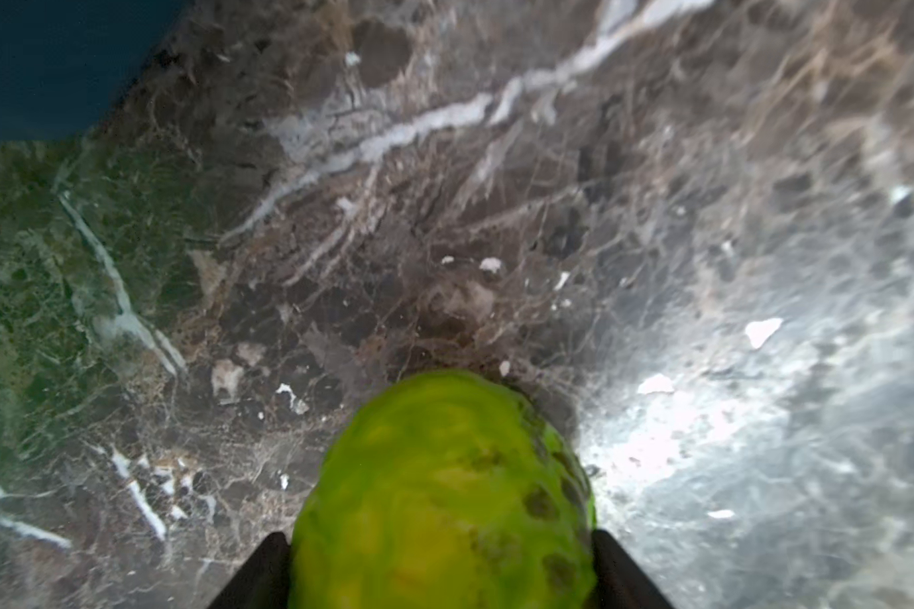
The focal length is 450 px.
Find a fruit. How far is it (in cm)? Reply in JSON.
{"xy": [445, 598], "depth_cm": 7.0}
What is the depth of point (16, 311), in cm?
17.3
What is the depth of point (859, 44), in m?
0.10
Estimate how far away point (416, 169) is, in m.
0.12
